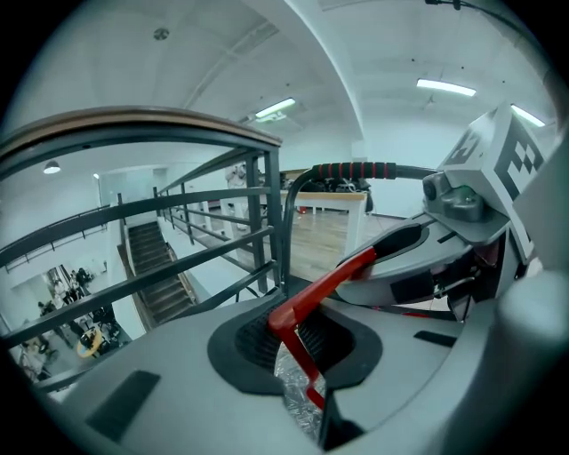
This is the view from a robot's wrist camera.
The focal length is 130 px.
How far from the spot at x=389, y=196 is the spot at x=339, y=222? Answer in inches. roughly 74.7 in
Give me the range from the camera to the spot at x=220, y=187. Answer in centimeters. Close to 571.3 cm.
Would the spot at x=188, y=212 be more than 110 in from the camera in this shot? No
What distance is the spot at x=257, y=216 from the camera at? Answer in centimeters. Around 72.0 cm.
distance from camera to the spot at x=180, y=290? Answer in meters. I'd say 3.193 m.
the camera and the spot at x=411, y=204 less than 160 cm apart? No
